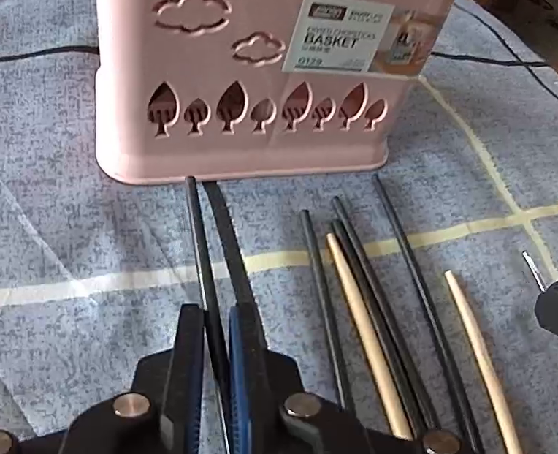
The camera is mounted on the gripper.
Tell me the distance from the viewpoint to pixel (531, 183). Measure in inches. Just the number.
9.9
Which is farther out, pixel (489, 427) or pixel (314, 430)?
pixel (489, 427)
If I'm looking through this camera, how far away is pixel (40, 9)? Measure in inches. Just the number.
9.6
